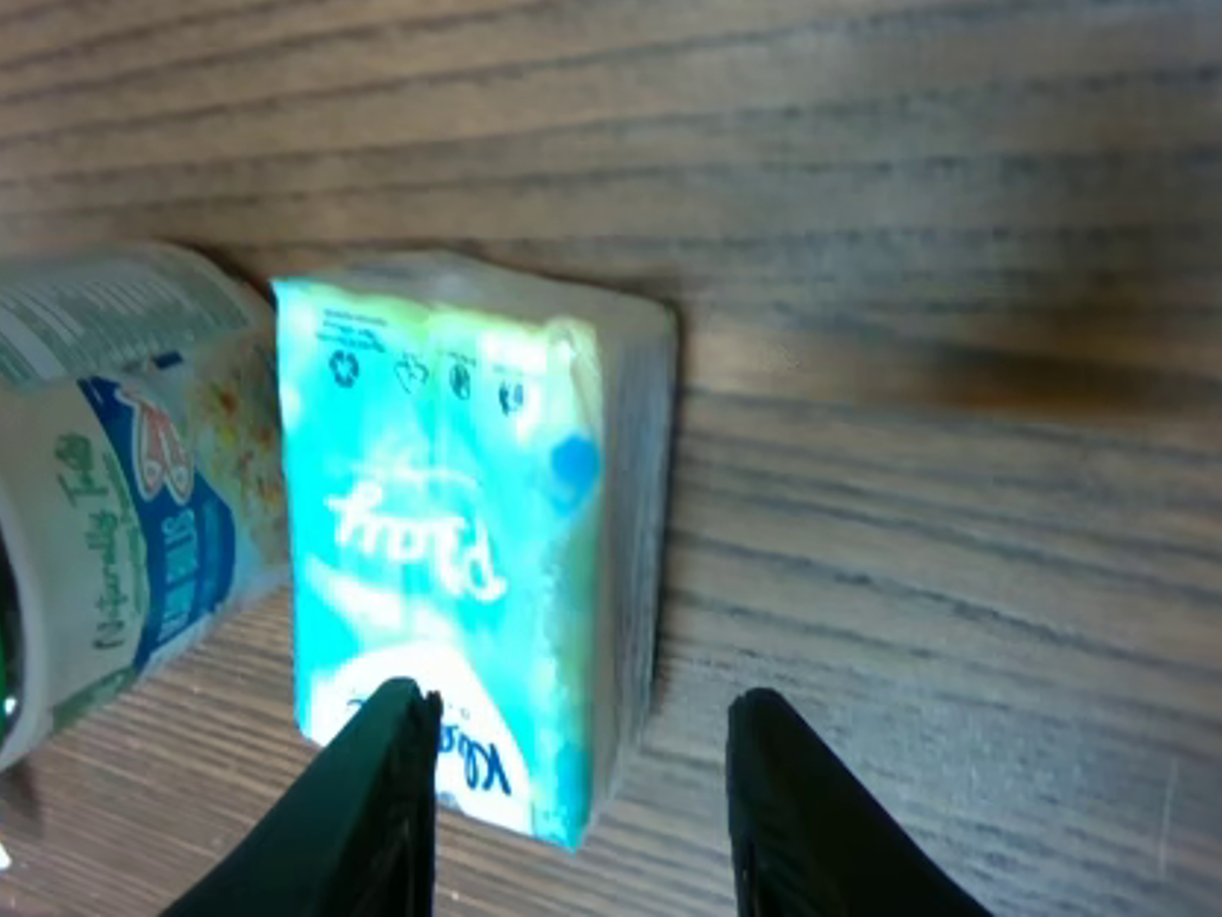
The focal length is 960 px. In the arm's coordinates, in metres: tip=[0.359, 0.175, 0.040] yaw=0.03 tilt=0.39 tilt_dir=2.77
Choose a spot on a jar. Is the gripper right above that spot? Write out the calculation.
Jar: at (39, 389)
Where the gripper would land: (726, 541)
Error right in the picture ≈ -0.073 m
Error up in the picture ≈ 0.028 m
Picture right, in the arm's axes = (cos(yaw), sin(yaw)) = (cos(0.03), sin(0.03)) = (1.000, 0.030)
Picture up, in the arm's axes = (-sin(yaw), cos(yaw)) = (-0.030, 1.000)
Move = error right · picture right + error up · picture up = -0.073 · (1.000, 0.030) + 0.028 · (-0.030, 1.000) = (-0.074, 0.026) m
Goal = tip + move = (0.359, 0.175) + (-0.074, 0.026) = (0.285, 0.201) m
Length of the move = √((-0.074)² + 0.026²) = 0.078 m
Lined up (within 0.02 m)? 0.078 ≥ 0.02, so no
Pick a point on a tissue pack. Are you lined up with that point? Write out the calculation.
Tissue pack: at (477, 377)
Where the gripper would land: (726, 541)
Error right in the picture ≈ -0.021 m
Error up in the picture ≈ 0.031 m
Picture right, in the arm's axes = (cos(yaw), sin(yaw)) = (cos(0.03), sin(0.03)) = (1.000, 0.030)
Picture up, in the arm's axes = (-sin(yaw), cos(yaw)) = (-0.030, 1.000)
Move = error right · picture right + error up · picture up = -0.021 · (1.000, 0.030) + 0.031 · (-0.030, 1.000) = (-0.022, 0.030) m
Goal = tip + move = (0.359, 0.175) + (-0.022, 0.030) = (0.337, 0.205) m
Length of the move = √((-0.022)² + 0.030²) = 0.037 m
Lined up (within 0.02 m)? 0.037 ≥ 0.02, so no
